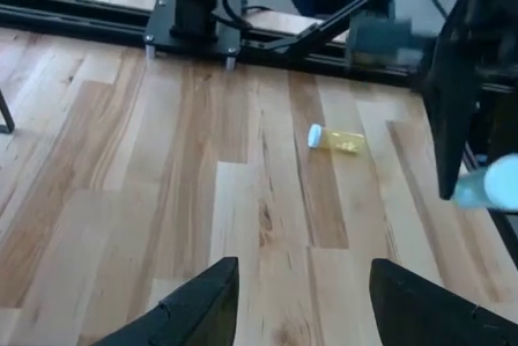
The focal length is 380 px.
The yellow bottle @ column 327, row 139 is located 349 millimetres from the end effector's fingertips.
